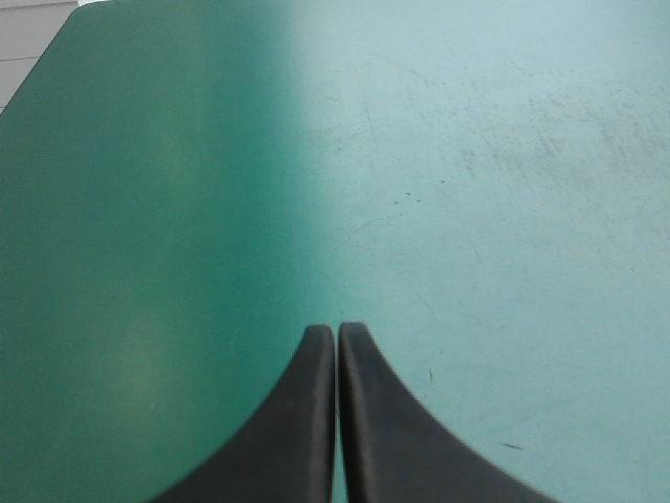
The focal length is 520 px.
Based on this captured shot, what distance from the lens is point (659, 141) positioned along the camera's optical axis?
0.412m

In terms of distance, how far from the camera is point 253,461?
67 mm

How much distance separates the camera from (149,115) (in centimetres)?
48.7

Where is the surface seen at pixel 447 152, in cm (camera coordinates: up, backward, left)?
(6.0, -42.1, -9.5)

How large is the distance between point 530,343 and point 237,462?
0.264 metres

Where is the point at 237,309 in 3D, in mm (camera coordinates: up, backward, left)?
(-53, -326, 59)

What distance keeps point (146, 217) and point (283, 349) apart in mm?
161

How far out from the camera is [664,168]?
39.0cm

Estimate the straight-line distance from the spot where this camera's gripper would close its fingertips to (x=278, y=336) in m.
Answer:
0.196

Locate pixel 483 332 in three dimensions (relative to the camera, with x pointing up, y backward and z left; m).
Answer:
(-0.062, -0.303, -0.089)

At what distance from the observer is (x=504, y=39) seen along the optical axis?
54.1 cm

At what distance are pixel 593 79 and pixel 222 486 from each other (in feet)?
1.693

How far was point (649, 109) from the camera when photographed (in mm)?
442

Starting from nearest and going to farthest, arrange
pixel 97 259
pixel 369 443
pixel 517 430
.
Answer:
pixel 369 443 → pixel 517 430 → pixel 97 259

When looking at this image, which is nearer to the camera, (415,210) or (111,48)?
(415,210)

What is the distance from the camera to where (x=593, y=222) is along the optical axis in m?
0.357

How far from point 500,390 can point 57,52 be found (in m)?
0.580

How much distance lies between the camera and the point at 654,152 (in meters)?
0.403

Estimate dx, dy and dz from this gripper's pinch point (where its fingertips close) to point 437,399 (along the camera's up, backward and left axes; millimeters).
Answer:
(-61, -157, -55)

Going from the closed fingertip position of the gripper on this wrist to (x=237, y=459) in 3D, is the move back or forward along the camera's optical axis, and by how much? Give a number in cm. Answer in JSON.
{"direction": "back", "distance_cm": 5.3}

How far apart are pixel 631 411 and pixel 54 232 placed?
15.22 inches

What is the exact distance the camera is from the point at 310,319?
31.7cm

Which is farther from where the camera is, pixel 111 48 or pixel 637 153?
pixel 111 48

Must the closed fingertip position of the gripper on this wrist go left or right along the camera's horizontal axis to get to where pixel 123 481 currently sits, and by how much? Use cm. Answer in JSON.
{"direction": "left", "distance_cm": 10.4}

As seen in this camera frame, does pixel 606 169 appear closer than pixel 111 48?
Yes

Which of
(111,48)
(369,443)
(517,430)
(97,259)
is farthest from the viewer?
(111,48)

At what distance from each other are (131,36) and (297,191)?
1.152ft
